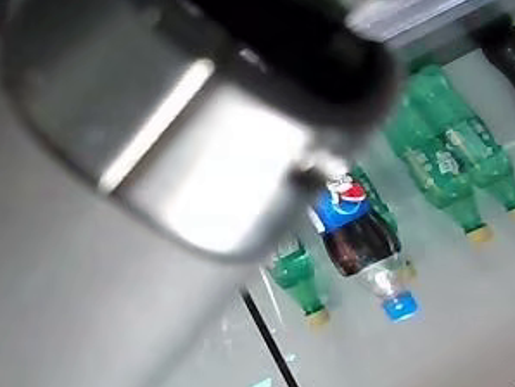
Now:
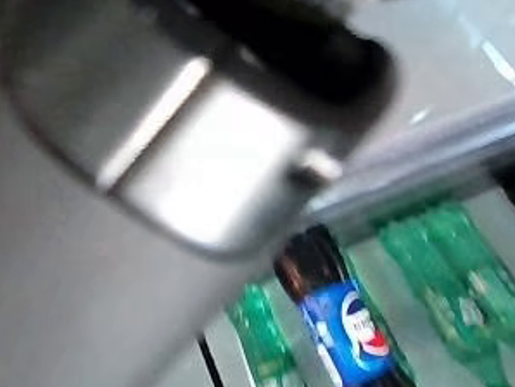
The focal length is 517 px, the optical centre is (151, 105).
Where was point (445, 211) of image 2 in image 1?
[424, 75]
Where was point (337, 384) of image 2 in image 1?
[320, 229]
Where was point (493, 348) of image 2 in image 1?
[468, 192]
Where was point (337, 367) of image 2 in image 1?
[320, 216]
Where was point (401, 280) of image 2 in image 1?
[383, 142]
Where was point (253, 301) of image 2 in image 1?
hidden
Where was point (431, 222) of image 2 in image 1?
[411, 86]
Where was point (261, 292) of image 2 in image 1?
hidden
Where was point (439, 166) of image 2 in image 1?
[413, 29]
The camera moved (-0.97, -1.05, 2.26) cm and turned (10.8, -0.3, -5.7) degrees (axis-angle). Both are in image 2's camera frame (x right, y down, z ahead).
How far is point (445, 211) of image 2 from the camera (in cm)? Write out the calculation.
Match in image 1: (424, 75)
Lens distortion: small
Without the rotation = (424, 75) rotated by (-10.8, 0.3, 5.7) degrees = (428, 201)
Disparity in x = 428 − 445 = -17 px
Pixels from centre = 428 − 151 = 277 px
Depth = (focal length × move right − pixels from centre × move ahead) / disparity = (517 × (-0.97) − 277 × 2.26) / (-17) = (-501.49 − 626.02) / (-17) = -1127.51 / (-17) = 66.3 cm
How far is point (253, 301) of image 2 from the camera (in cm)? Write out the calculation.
Match in image 1: hidden, so can't triangulate
Estimated depth ≈ 66.1 cm
